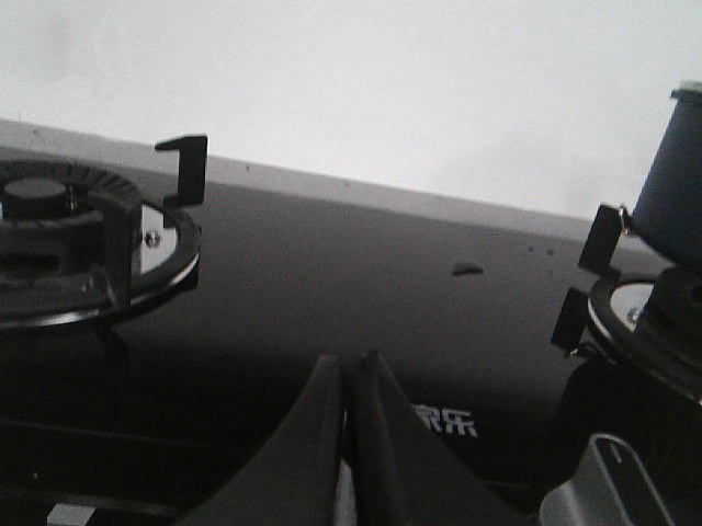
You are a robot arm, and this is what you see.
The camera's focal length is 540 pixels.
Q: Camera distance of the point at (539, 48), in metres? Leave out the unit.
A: 0.520
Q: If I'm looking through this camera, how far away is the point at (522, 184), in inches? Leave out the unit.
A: 22.5
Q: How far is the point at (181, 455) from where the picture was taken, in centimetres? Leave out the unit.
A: 20.0
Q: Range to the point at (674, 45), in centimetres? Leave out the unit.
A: 52.3
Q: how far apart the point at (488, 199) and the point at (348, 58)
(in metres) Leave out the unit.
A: 0.207
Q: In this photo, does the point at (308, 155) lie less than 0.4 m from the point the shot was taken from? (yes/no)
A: no
